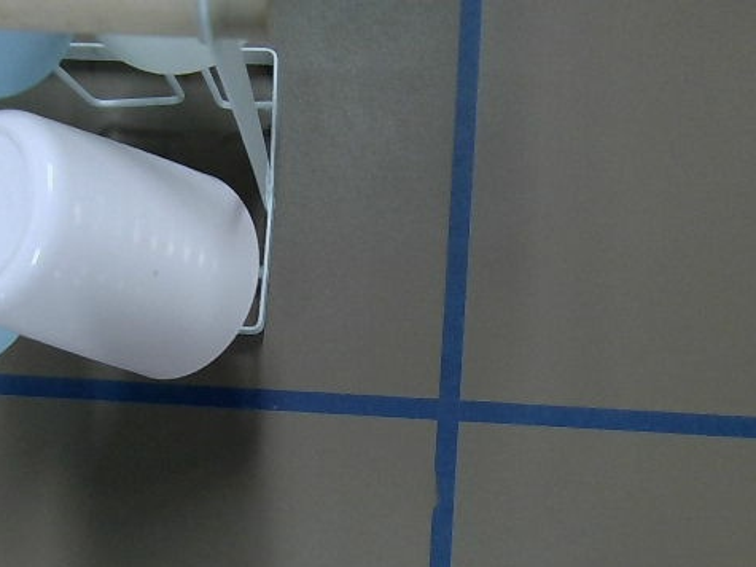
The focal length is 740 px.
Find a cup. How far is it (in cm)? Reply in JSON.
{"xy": [67, 238], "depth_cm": 19.2}
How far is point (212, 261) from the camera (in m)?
0.229
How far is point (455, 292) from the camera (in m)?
0.346
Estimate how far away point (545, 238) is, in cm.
34.6
